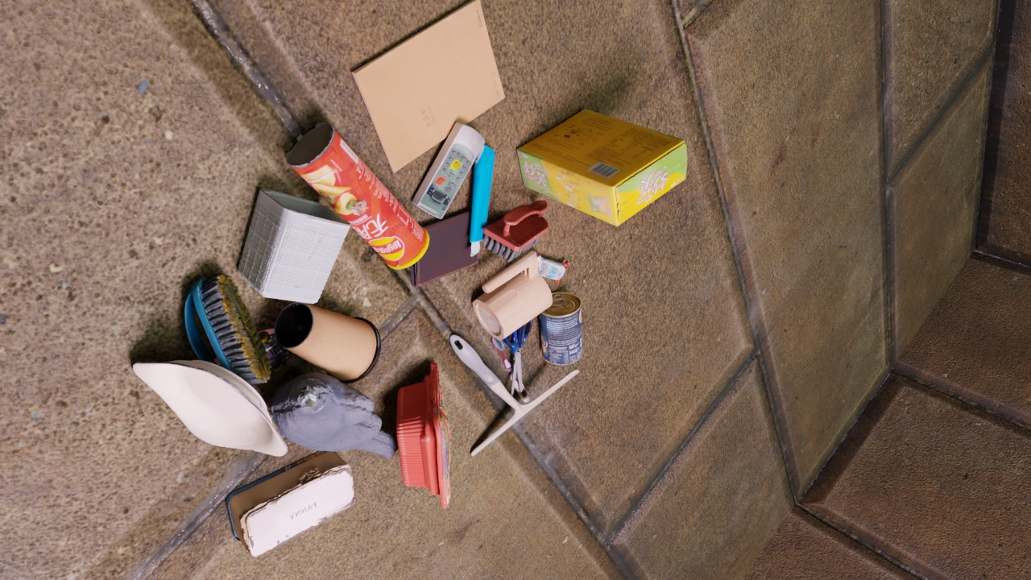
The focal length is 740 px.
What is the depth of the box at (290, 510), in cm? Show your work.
Opposite edges: (231, 530), (350, 470)
Real size across the view ≈ 19.0 cm
Apparent size = √((350 − 231)² + (530 − 470)²) = 133 px
Distance from the camera = focal length × real size ÷ apparent size = 740 × 19.0 ÷ 133 = 105.7 cm
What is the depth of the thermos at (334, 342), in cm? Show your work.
Opposite edges: (282, 310), (376, 362)
Real size across the view ≈ 14.0 cm
Apparent size = √((376 − 282)² + (362 − 310)²) = 107 px
Distance from the camera = focal length × real size ÷ apparent size = 740 × 14.0 ÷ 107 = 96.8 cm
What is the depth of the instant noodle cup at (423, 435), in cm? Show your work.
Opposite edges: (437, 366), (440, 502)
Real size across the view ≈ 20.9 cm
Apparent size = √((440 − 437)² + (502 − 366)²) = 136 px
Distance from the camera = focal length × real size ÷ apparent size = 740 × 20.9 ÷ 136 = 113.7 cm
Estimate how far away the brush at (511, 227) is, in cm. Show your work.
Opposite edges: (484, 245), (547, 203)
Real size across the view ≈ 11.7 cm
Apparent size = √((547 − 484)² + (245 − 203)²) = 76 px
Distance from the camera = focal length × real size ÷ apparent size = 740 × 11.7 ÷ 76 = 113.9 cm
